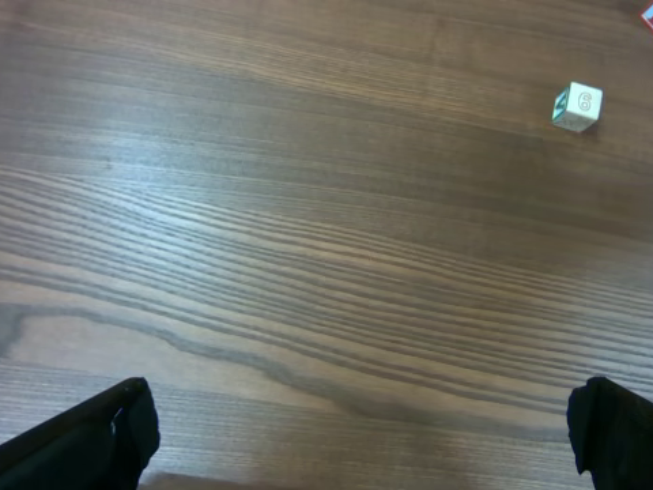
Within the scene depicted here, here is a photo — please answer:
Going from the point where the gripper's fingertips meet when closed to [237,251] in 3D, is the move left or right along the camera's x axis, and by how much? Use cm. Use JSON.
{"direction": "left", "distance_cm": 8.2}

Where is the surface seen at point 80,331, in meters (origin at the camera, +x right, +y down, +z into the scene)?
(-0.194, 0.069, 0.368)

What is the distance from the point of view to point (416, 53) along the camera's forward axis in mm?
409

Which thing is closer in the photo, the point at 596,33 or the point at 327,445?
the point at 327,445

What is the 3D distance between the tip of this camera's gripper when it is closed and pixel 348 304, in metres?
0.276

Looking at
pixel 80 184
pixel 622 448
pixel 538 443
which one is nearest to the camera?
pixel 622 448

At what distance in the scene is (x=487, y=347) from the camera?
362 millimetres

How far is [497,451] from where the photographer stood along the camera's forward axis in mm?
348

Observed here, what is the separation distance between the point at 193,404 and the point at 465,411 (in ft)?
0.718

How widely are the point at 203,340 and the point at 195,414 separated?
5.7cm

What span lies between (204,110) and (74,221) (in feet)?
0.465

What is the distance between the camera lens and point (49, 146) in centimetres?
39.4

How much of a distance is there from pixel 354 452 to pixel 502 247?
0.213 metres

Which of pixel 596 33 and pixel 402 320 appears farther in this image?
pixel 596 33

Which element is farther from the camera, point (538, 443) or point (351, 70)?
point (351, 70)

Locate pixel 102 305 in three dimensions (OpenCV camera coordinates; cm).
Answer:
(-17.8, 4.9, 37.2)

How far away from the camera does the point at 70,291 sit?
1.226 ft

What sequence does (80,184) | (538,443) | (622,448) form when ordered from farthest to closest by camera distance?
(80,184) → (538,443) → (622,448)

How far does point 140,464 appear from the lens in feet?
0.311

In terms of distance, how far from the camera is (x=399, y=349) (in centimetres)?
36.3

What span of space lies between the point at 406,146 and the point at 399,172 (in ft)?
0.084

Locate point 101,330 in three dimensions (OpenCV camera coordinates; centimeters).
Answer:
(-17.8, 6.8, 36.8)

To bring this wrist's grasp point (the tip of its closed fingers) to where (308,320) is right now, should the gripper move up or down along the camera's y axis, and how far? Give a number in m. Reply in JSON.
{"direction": "down", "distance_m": 0.028}

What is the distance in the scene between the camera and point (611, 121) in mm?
397

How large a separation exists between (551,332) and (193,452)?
309mm

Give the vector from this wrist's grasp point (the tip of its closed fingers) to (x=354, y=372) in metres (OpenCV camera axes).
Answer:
(0.015, 0.070, 0.266)

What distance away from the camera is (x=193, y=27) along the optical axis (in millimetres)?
413
